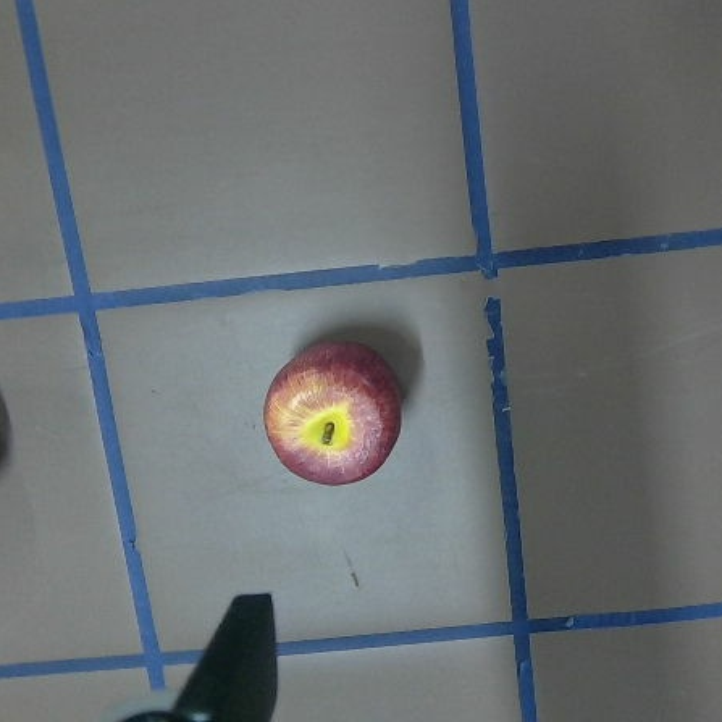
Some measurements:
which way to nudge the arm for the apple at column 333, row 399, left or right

Left.

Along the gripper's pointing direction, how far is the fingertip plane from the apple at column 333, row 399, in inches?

9.1 in.

